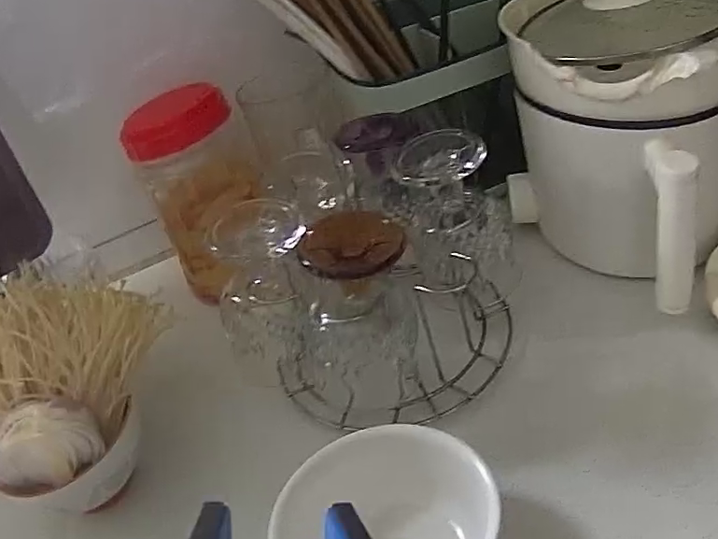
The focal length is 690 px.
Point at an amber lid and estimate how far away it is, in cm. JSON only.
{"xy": [346, 246], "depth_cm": 37.1}
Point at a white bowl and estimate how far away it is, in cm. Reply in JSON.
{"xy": [419, 486], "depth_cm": 39.1}
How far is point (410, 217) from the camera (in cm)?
41.1
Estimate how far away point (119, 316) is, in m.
0.453
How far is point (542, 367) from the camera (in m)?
0.438
